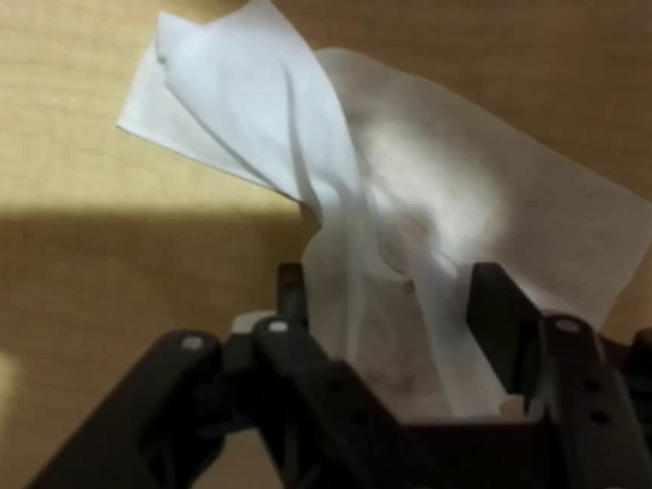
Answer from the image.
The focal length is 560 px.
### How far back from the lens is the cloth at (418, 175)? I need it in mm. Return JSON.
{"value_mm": 179}

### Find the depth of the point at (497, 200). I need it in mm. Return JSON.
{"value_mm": 182}

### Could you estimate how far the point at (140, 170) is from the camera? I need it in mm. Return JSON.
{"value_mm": 171}

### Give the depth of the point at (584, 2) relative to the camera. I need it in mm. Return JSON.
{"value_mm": 175}

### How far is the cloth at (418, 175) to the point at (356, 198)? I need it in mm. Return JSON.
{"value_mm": 28}

